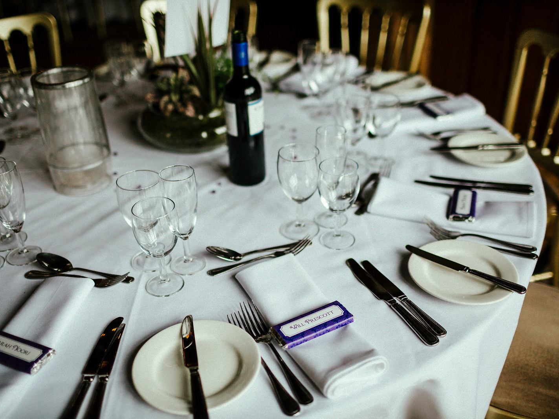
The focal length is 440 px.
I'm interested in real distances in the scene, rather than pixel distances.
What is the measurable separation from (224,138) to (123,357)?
2.86 feet

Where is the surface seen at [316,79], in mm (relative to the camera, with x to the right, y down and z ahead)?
(147, -521, 1784)

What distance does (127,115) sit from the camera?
1798 mm

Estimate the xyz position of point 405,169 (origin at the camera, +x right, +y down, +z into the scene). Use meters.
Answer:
(0.39, -0.13, 1.38)

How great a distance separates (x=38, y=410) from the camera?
72 centimetres

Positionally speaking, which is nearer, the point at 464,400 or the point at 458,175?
the point at 464,400

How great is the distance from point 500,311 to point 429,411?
0.24 metres

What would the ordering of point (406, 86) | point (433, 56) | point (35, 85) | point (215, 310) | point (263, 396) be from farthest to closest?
1. point (433, 56)
2. point (406, 86)
3. point (35, 85)
4. point (215, 310)
5. point (263, 396)

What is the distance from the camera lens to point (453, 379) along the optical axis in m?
0.81

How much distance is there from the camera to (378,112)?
140 cm

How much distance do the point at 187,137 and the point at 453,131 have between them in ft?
2.97

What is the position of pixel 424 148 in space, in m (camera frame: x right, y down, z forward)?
(0.49, -0.21, 1.49)

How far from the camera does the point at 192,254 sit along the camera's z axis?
3.49ft

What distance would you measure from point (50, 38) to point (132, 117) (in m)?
0.99

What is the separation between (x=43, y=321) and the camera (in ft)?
2.82

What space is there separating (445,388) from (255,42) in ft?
5.63

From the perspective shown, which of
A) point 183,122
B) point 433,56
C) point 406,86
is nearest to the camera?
point 183,122

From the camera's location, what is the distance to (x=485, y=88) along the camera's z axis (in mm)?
3188

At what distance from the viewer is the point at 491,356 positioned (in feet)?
2.91

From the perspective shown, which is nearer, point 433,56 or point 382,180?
point 382,180

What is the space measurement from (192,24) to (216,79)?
0.21 m

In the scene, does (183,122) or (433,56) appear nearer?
(183,122)

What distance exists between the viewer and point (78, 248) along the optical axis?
1.10 meters
